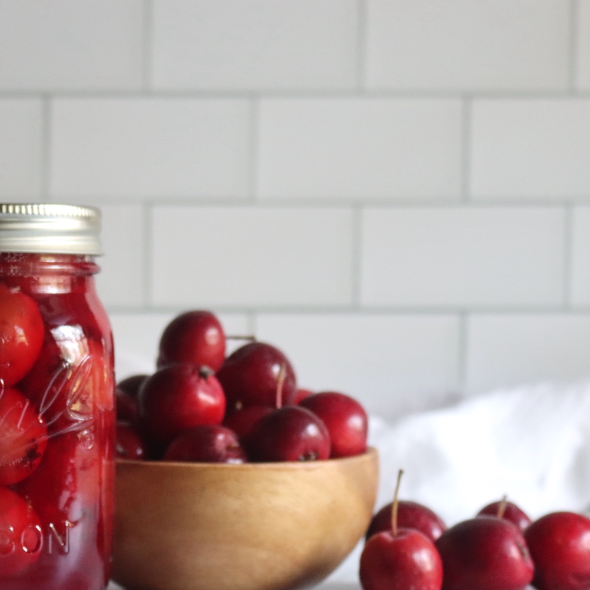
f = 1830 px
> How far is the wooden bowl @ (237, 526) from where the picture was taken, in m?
0.626
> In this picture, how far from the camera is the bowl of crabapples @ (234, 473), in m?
0.624
